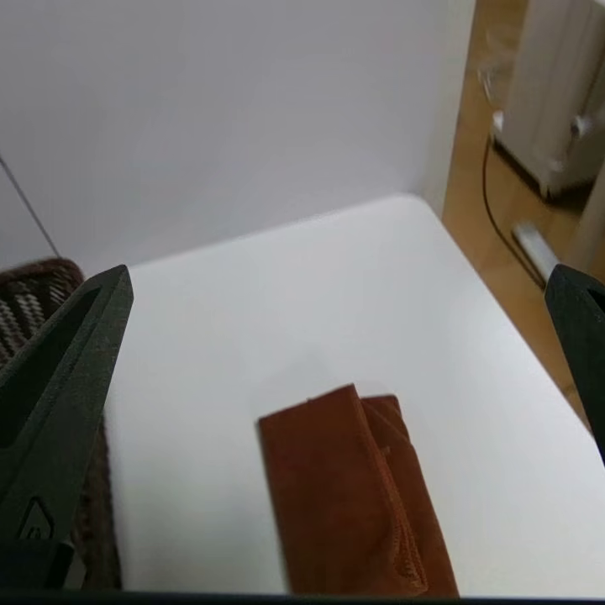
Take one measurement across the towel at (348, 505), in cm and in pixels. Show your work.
Real size ≈ 11.3 cm
Edges: (276, 525), (426, 484)
Apparent size = √((426 − 276)² + (525 − 484)²) = 156 px
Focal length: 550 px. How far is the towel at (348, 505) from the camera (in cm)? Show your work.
Distance = focal length × real size / apparent size = 550 × 11.3 / 156 = 39.8 cm
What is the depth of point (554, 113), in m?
1.19
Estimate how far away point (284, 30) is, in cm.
43.3
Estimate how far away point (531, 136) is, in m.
1.33
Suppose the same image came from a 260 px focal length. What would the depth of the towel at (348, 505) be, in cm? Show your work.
Distance = focal length × real size / apparent size = 260 × 11.3 / 156 = 18.8 cm
